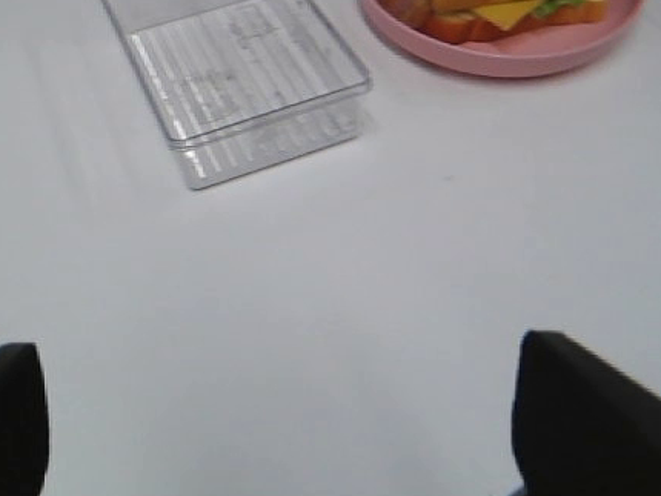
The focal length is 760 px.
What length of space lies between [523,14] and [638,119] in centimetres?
10.6

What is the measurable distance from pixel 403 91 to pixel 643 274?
0.193 m

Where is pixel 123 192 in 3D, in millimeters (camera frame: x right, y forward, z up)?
(-130, 467, 35)

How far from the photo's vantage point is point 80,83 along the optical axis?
1.735ft

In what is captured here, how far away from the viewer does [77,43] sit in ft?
1.824

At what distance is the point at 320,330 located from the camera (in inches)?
16.18

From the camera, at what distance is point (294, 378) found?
1.294 ft

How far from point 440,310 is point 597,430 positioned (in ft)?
1.056

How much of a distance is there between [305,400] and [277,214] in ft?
0.398

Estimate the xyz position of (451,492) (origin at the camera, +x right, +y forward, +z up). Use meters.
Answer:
(0.054, 0.362, -0.111)

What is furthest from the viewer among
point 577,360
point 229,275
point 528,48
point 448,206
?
point 528,48

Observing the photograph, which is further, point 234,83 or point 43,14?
point 43,14

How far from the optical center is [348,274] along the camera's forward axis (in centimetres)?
43.3

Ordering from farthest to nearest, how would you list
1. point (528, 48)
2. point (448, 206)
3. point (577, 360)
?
point (528, 48)
point (448, 206)
point (577, 360)

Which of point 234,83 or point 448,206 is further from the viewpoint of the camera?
point 234,83

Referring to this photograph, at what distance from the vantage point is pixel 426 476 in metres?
0.366

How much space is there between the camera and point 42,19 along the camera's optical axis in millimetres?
573

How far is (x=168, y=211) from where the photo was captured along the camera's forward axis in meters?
0.459

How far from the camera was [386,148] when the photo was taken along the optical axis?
49.2cm

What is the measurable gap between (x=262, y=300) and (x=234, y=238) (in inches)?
1.83

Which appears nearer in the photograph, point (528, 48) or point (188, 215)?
point (188, 215)

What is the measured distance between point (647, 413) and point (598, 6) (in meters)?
0.516

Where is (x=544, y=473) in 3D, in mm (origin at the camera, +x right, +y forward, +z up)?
(31, 115, -32)
